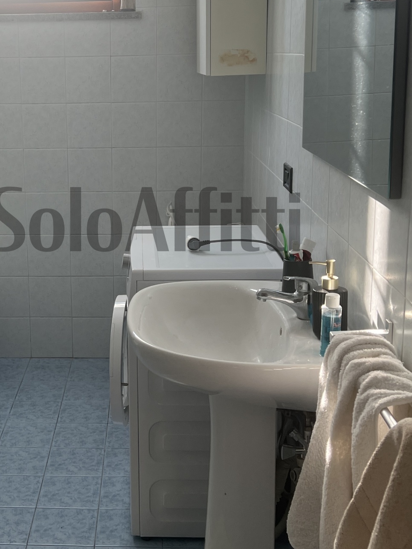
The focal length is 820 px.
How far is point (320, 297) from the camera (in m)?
1.677
